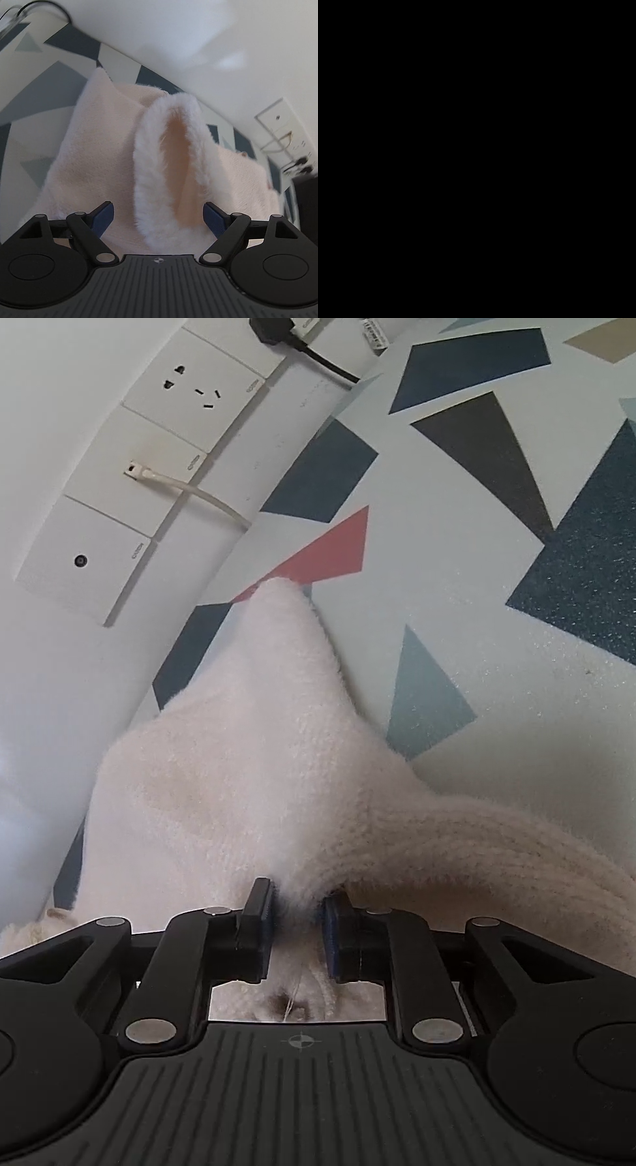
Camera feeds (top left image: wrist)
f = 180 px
the white wall seen at <206, 36> observed depth: 27.2 centimetres
depth order the spot at <38, 204> vs the pale pink fleece garment seen at <98, 146> - farther: the pale pink fleece garment seen at <98, 146>
the spot at <219, 247> z distance from camera: 6.6 centimetres
